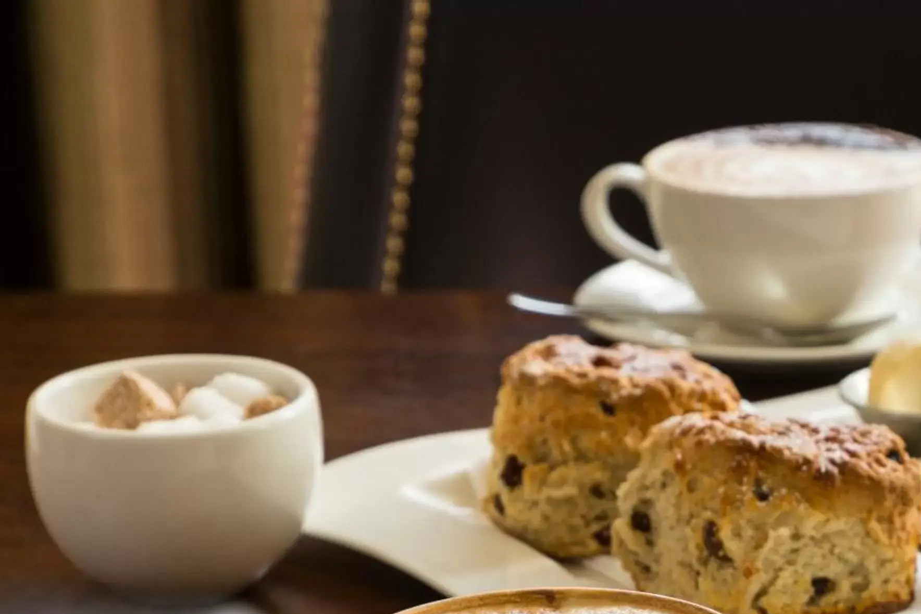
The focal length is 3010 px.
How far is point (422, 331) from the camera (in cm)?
117.6
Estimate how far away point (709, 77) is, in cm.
145.8
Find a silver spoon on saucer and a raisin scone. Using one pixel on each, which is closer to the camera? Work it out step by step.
Silver spoon on saucer: at (702, 319), depth ≈ 119.1 cm
Raisin scone: at (772, 519), depth ≈ 86.4 cm
Compare the depths: 86.4 < 119.1
Closer: raisin scone
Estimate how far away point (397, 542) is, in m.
0.899
